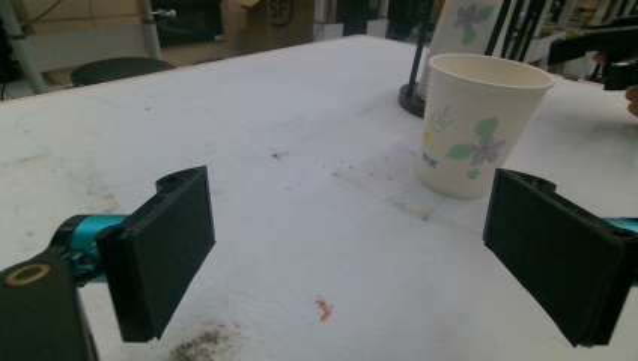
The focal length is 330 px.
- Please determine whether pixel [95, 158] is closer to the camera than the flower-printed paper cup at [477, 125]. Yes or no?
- no
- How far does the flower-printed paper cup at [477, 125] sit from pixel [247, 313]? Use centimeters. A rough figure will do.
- My estimate is 16 cm.
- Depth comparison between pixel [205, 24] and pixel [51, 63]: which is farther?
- pixel [205, 24]
